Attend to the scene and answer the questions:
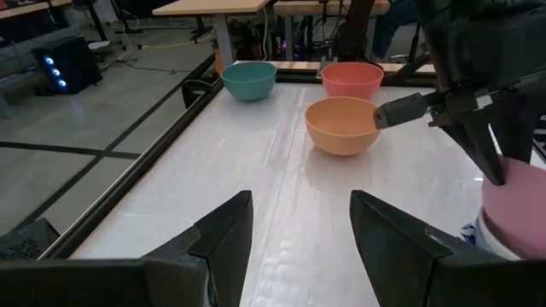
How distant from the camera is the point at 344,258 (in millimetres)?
368

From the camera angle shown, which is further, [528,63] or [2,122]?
[2,122]

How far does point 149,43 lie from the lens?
12.749 ft

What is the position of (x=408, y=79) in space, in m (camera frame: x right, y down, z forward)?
(0.356, -0.204, 0.738)

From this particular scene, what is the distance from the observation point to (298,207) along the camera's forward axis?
0.444m

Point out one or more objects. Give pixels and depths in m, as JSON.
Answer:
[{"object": "orange bowl", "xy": [343, 124], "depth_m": 0.583}]

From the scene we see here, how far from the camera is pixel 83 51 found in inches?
110.46

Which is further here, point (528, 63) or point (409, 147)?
point (409, 147)

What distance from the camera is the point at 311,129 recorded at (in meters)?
0.503

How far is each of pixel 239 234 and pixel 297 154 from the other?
470mm

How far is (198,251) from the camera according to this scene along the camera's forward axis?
0.201ft

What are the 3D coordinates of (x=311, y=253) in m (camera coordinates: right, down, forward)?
(0.050, 0.135, 0.379)

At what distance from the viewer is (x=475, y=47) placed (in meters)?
0.213

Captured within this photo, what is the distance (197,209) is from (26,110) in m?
3.210

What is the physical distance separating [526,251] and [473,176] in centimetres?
26.0

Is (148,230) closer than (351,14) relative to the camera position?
Yes

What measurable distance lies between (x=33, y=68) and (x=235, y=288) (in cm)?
360.2

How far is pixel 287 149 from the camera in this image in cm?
56.6
